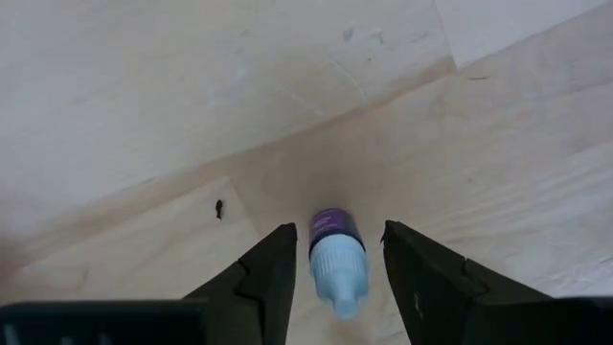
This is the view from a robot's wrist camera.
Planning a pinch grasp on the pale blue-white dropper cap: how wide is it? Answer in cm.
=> around 1.4cm
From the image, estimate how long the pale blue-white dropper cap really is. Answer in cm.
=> around 2.1cm
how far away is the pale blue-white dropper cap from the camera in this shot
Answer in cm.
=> around 7.9cm
